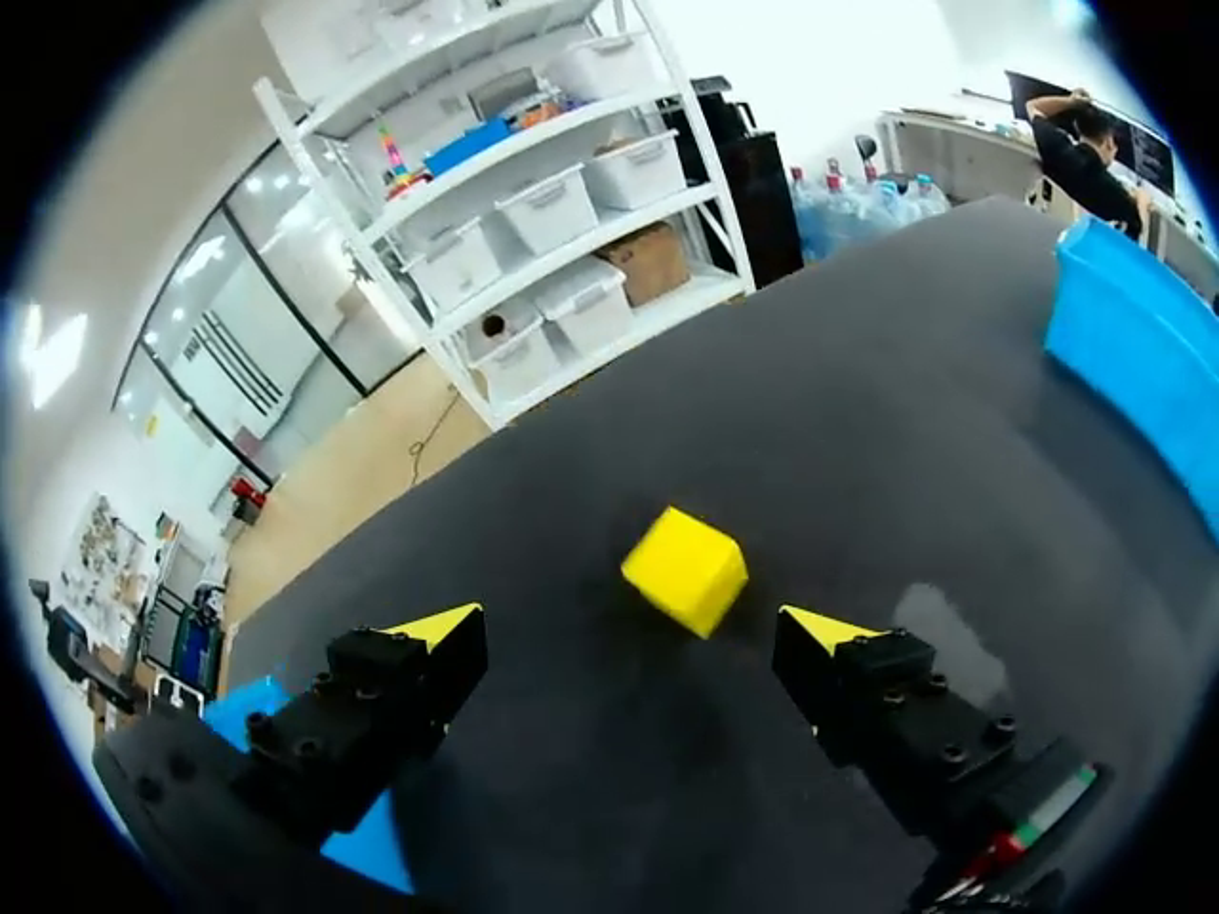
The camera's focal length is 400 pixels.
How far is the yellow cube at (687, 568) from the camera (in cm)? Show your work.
Physical size ~ 3.3 cm
Edges: (659, 609), (715, 529)
Apparent size = sqrt((715 - 659)**2 + (609 - 529)**2) = 98 px
Distance from the camera = focal length * physical size / apparent size = 400 * 3.3 / 98 = 13.5 cm
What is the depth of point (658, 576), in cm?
13.1
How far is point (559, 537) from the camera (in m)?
0.195
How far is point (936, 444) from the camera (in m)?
0.146
